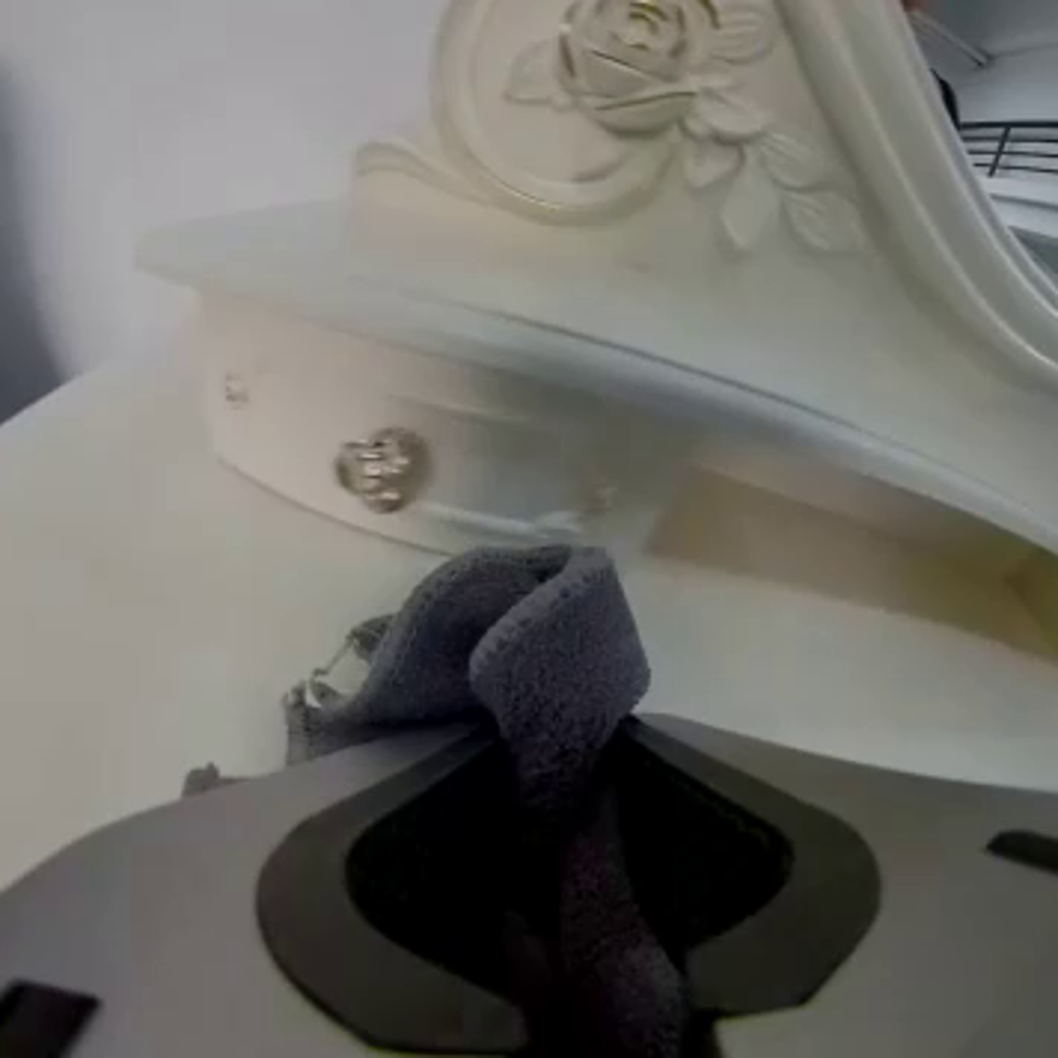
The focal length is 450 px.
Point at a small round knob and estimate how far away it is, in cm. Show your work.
Pixel: (381, 465)
Opposite edges: (361, 441), (413, 494)
Apparent span = √((413 − 361)² + (494 − 441)²) = 74 px
Actual span ≈ 2.1 cm
Distance from the camera = focal length × actual span ÷ apparent span = 450 × 2.1 ÷ 74 = 12.8 cm
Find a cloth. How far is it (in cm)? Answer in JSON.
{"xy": [539, 646], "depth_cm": 8.8}
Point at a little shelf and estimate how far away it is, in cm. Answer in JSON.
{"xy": [589, 328], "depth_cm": 10.2}
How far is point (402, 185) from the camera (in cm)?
17.7
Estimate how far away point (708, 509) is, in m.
0.223
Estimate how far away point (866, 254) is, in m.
0.175
